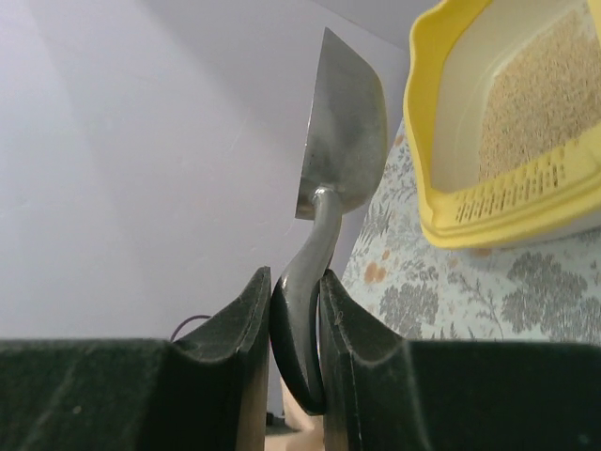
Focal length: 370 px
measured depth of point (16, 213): 0.716 meters
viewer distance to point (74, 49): 0.705 meters
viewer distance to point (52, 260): 0.742 meters
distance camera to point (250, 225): 0.830 meters
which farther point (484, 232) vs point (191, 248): Point (191, 248)
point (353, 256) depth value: 0.828 meters
